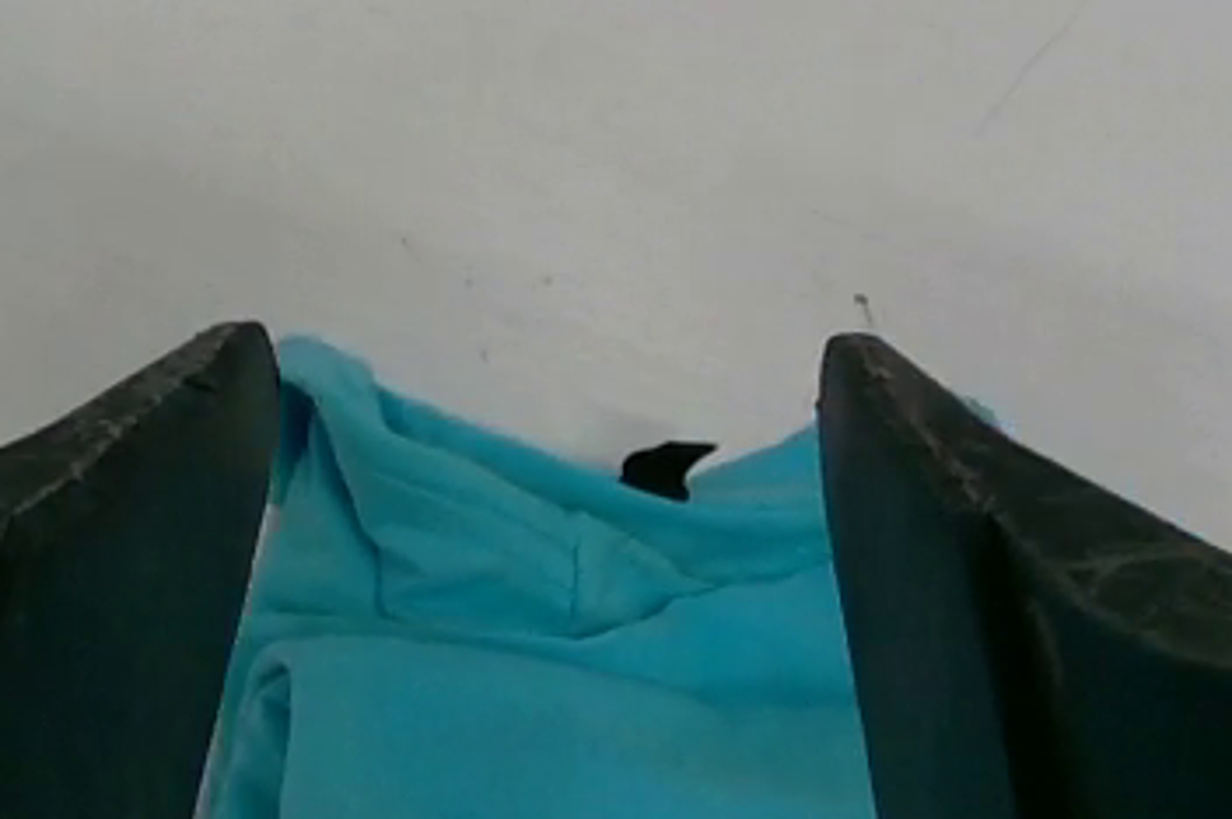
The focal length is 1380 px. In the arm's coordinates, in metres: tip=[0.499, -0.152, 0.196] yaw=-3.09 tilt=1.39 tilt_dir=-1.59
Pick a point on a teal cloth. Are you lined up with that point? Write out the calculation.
Teal cloth: at (540, 754)
Going straight down, the gripper lands at: (312, 628)
Offset right in the picture ~ 0.047 m
Offset up in the picture ~ -0.022 m
Picture right, in the arm's axes = (cos(yaw), sin(yaw)) = (cos(-3.09), sin(-3.09)) = (-0.999, -0.052)
Picture up, in the arm's axes = (-sin(yaw), cos(yaw)) = (0.052, -0.999)
Move = offset right * picture right + offset up * picture up = 0.047 * (-0.999, -0.052) + (-0.022) * (0.052, -0.999) = (-0.048, 0.020) m
New position = tip + move = (0.499, -0.152) + (-0.048, 0.020) = (0.451, -0.132) m
Distance to move = sqrt((-0.048)**2 + 0.020**2) = 0.052 m
Lined up (within 0.02 m)? 0.052 >= 0.02, so no
